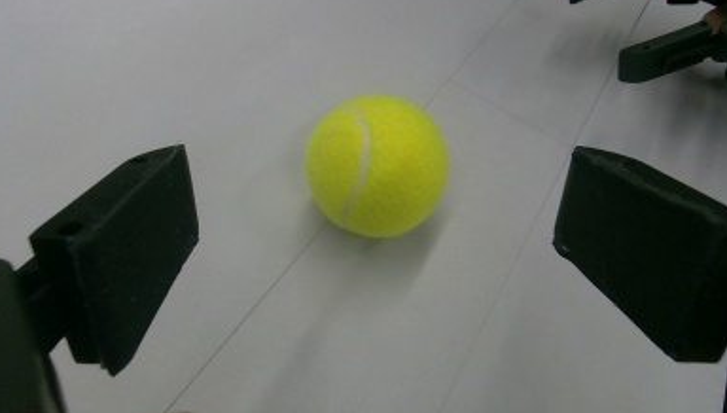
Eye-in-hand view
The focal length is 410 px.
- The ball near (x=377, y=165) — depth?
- It's about 16.5 centimeters away.
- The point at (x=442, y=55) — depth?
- It's about 30.0 centimeters away.
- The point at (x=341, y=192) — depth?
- It's about 17.1 centimeters away.
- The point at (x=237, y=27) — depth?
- It's about 28.4 centimeters away.
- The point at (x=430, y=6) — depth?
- It's about 33.1 centimeters away.
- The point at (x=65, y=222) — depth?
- It's about 6.3 centimeters away.
